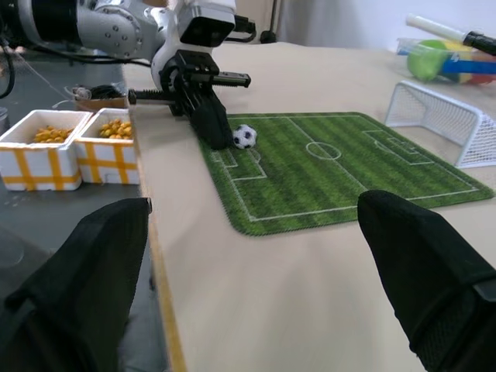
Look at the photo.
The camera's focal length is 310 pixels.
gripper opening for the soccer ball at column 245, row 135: 2.1 centimeters.
